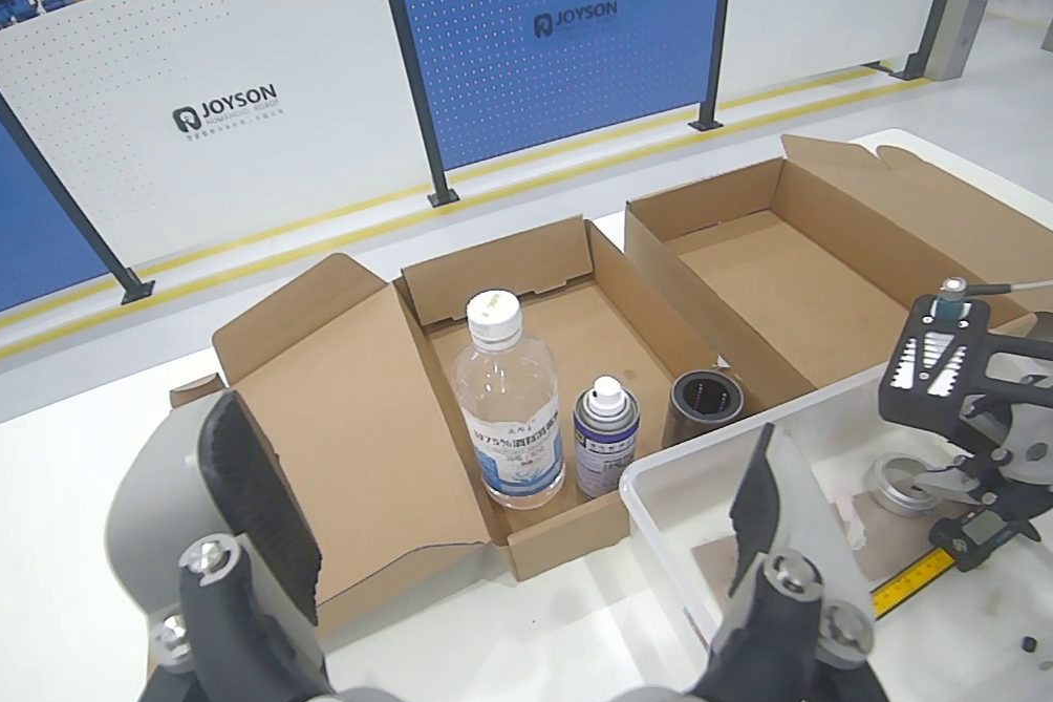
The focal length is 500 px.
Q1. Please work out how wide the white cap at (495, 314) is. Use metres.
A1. 0.029 metres

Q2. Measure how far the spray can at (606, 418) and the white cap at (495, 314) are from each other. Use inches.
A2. 4.2 inches

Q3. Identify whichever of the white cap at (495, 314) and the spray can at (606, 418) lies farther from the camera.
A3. the spray can

